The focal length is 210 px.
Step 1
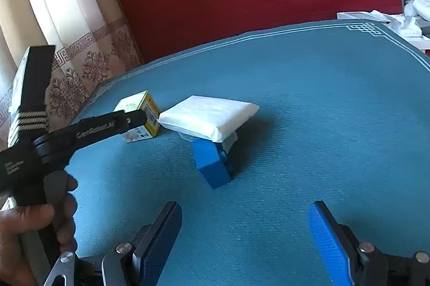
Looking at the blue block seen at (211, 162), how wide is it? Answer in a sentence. The estimated width of the blue block seen at (211, 162) is 0.026 meters.
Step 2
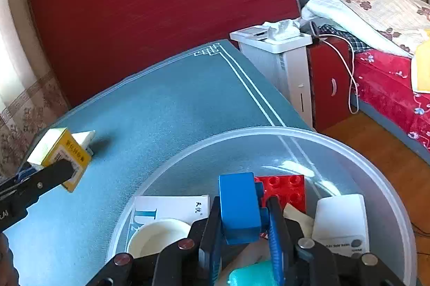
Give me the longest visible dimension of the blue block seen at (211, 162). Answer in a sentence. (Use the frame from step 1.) The span of the blue block seen at (211, 162) along its longest direction is 0.041 meters.
